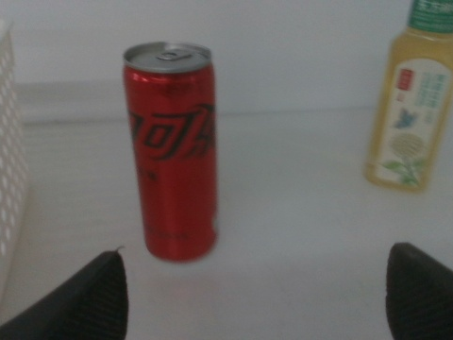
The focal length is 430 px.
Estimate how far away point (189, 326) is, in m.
0.273
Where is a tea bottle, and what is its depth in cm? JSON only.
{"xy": [415, 103], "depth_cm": 36.9}
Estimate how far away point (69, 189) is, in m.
0.392
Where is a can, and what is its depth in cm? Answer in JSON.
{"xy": [173, 151], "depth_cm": 25.9}
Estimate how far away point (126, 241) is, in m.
0.338
